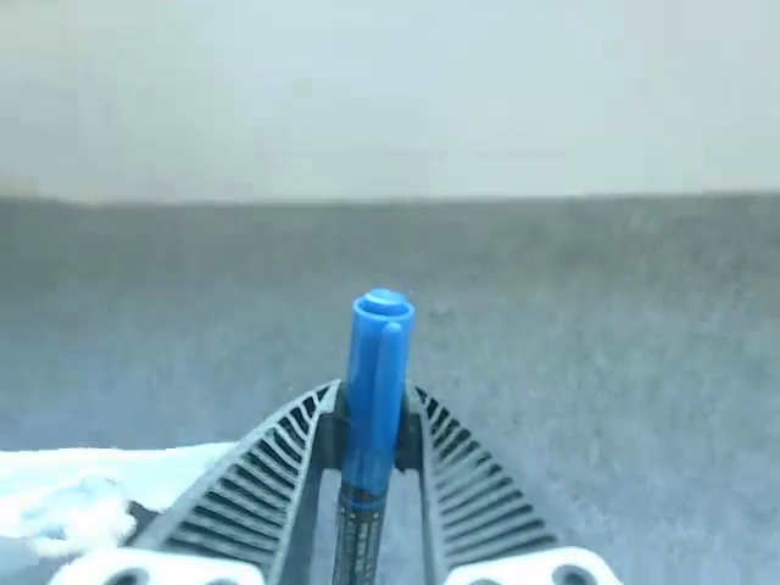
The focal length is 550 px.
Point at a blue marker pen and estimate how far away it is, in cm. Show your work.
Position in the image: (383, 316)
Edges: (347, 435), (396, 440)
Size in pixels = √((396 − 347)² + (440 − 435)²) = 49 px
True size ≈ 1.1 cm
Depth = focal length × true size / size in pixels = 550 × 1.1 / 49 = 12.3 cm
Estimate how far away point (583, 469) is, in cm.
29.7
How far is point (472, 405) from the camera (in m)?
0.333
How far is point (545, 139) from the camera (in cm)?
44.2
